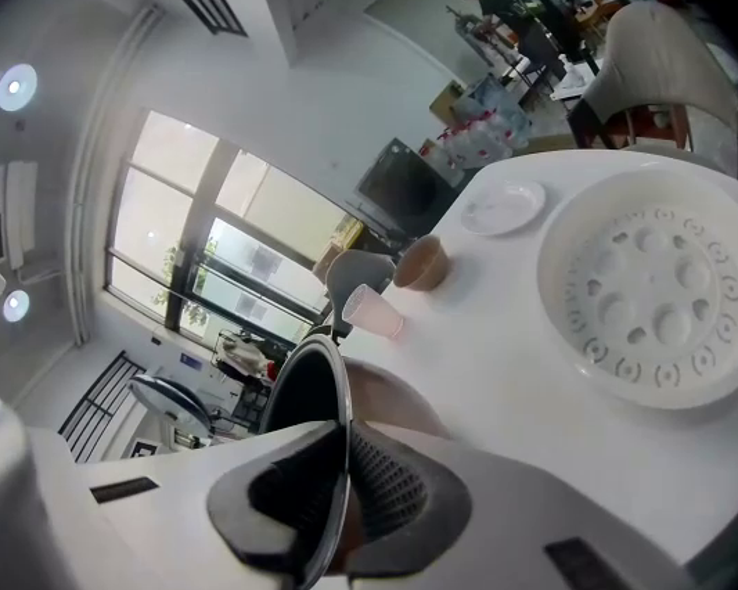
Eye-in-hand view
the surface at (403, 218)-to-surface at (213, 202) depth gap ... 0.60 m.
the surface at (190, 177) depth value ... 2.67 m.
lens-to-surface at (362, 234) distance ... 2.96 m.
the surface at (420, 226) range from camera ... 2.38 m.
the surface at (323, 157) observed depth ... 2.75 m.
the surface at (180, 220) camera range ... 2.89 m.
